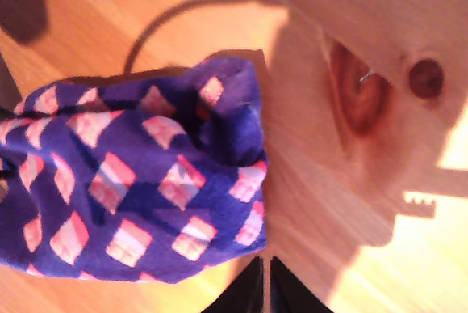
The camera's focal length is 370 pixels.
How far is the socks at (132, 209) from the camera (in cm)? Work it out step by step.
Actual size ≈ 9.0 cm
Edge pixels: (132, 82), (132, 281)
Size in pixels = 281 − 82 = 199 px
Depth = focal length × actual size ÷ size in pixels = 370 × 9.0 ÷ 199 = 16.7 cm
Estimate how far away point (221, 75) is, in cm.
15.5
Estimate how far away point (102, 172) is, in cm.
15.3
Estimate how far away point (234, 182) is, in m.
0.15
